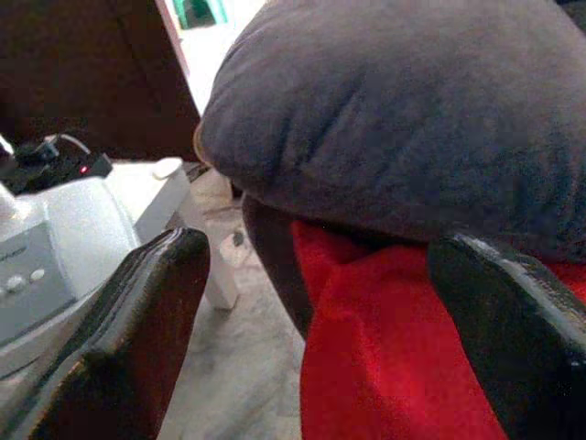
nearest pick (the surface at (399, 273), the surface at (95, 197))	The surface at (399, 273).
distance camera to the surface at (383, 425)	0.189 metres.
the surface at (340, 80) camera distance	0.173 metres.
the surface at (399, 273) distance from the surface at (340, 80)	0.110 metres.
farther from camera (the surface at (448, 150) vs the surface at (550, 302))	The surface at (448, 150).
real distance the surface at (374, 120) to the surface at (550, 302)	0.124 metres.
camera-to-surface at (374, 120) distance	0.171 metres.
